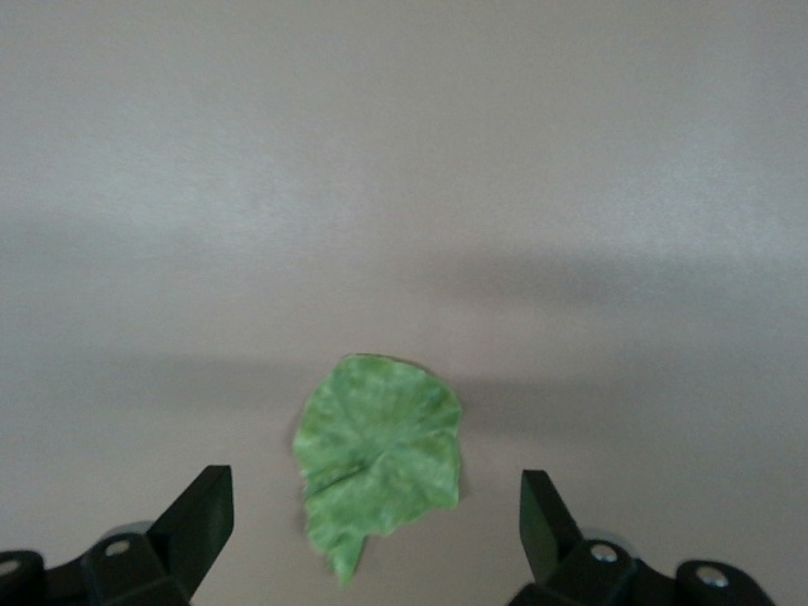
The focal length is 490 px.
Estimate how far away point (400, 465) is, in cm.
29.8
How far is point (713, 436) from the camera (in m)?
0.312
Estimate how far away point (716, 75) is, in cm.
28.3
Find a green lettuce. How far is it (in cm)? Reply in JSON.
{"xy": [376, 455], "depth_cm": 29.9}
